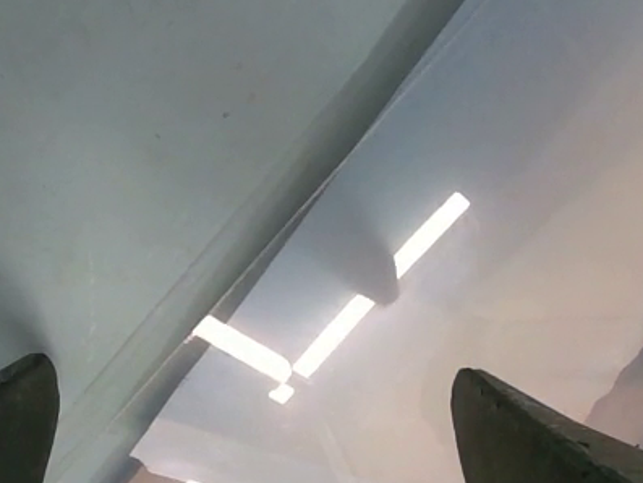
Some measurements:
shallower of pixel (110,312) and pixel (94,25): Pixel (94,25)
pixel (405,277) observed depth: 16.1 cm
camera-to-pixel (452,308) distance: 17.0 cm
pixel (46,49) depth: 11.3 cm
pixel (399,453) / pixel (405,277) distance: 6.0 cm
